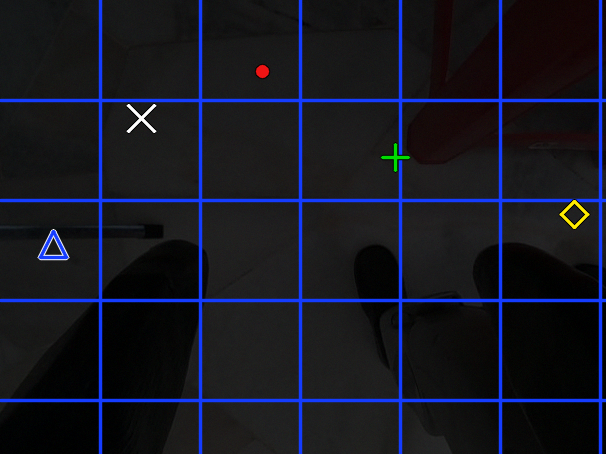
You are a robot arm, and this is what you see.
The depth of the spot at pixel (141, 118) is 66.4 cm.
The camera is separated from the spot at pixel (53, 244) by 67.1 cm.
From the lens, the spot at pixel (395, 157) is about 63.7 cm away.
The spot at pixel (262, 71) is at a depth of 65.1 cm.
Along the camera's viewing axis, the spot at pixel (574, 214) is 62.0 cm out.
